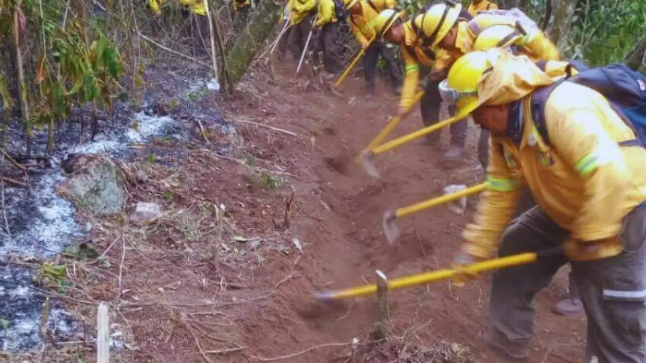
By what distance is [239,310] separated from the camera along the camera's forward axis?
13.8 feet

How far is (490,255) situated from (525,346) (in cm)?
70

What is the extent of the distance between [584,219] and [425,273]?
1.71 metres

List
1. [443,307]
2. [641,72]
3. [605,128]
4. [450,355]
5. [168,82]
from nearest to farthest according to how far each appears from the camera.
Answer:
[605,128] → [450,355] → [443,307] → [641,72] → [168,82]

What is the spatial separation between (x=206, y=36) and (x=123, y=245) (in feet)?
21.2

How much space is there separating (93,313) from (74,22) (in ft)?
6.61

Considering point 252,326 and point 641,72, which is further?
point 641,72

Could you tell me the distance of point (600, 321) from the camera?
132 inches

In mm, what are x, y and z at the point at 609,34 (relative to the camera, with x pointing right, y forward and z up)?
(4018, 9818, 2068)

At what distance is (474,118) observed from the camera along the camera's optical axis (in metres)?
3.42

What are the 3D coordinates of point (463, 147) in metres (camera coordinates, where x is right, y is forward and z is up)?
(1.52, 7.59, 0.37)

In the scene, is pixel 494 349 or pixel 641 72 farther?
pixel 641 72

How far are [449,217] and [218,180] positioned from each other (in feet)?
6.58

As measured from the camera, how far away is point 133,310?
3.87 meters

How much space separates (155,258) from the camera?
4.53 metres

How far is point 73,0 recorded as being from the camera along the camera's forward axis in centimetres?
487

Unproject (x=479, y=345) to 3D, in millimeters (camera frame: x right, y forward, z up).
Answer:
(901, 4087, -942)

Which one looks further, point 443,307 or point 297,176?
point 297,176

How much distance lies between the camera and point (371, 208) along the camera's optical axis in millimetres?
6519

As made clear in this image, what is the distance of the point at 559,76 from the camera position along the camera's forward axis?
147 inches

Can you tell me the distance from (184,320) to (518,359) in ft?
6.15

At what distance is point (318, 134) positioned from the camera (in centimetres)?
839

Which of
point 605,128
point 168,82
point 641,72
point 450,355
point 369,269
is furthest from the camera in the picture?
point 168,82
